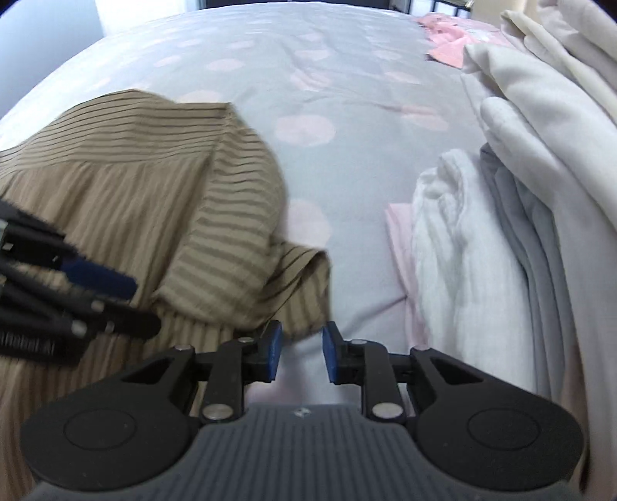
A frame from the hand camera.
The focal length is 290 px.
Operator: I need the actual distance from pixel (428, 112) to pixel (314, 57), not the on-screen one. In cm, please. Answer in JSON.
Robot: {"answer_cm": 24.8}
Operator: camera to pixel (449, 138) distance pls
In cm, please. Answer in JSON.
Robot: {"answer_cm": 31.8}
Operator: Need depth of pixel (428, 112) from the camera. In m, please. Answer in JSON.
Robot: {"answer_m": 0.349}
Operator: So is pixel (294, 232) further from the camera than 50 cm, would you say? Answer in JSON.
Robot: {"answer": false}
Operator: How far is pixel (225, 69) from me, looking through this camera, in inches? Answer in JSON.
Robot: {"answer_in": 16.2}
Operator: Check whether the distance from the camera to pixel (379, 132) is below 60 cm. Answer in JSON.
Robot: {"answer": true}
